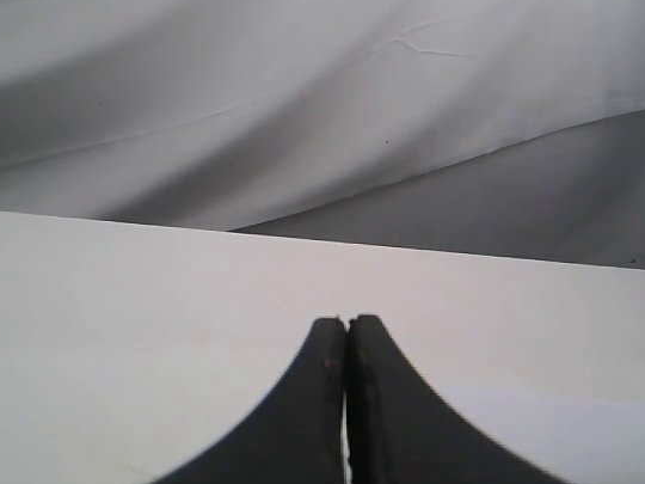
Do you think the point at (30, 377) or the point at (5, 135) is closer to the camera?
the point at (30, 377)
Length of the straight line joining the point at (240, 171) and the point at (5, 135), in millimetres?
382 mm
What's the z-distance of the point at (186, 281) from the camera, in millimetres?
614 mm
